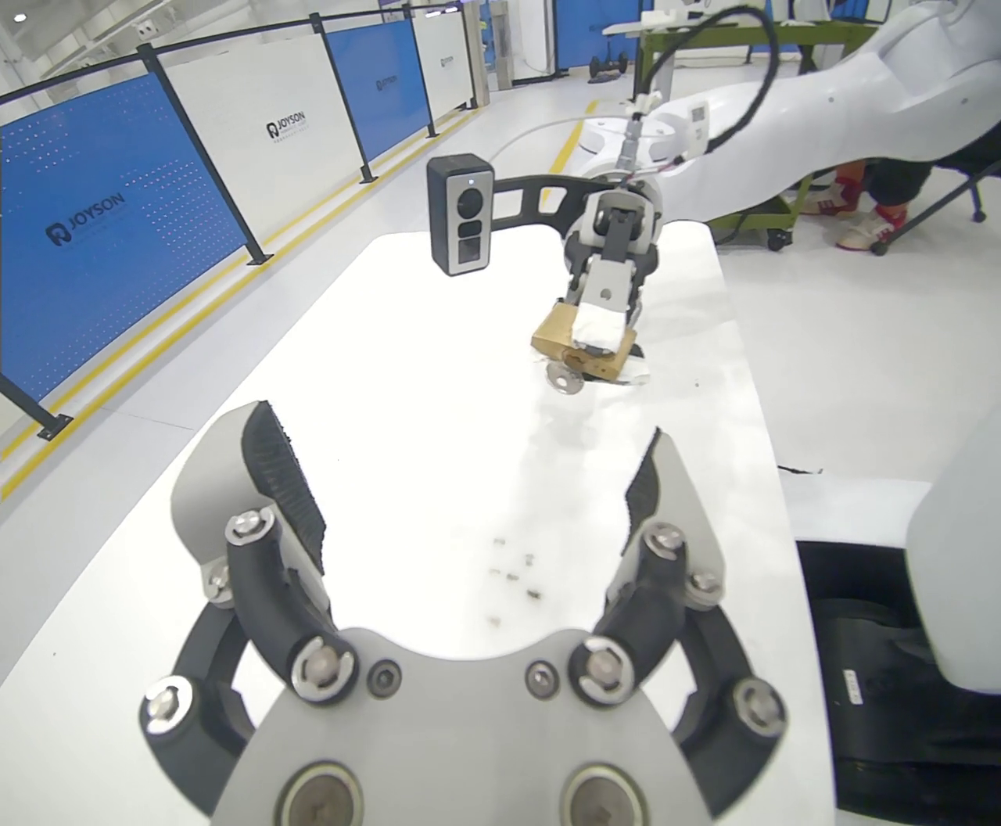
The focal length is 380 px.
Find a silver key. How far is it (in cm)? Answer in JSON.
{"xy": [564, 378], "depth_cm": 18.1}
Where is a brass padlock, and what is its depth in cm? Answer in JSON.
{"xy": [556, 330], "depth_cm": 18.3}
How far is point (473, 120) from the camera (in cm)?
386.5
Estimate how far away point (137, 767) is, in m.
0.217
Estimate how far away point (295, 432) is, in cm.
40.8
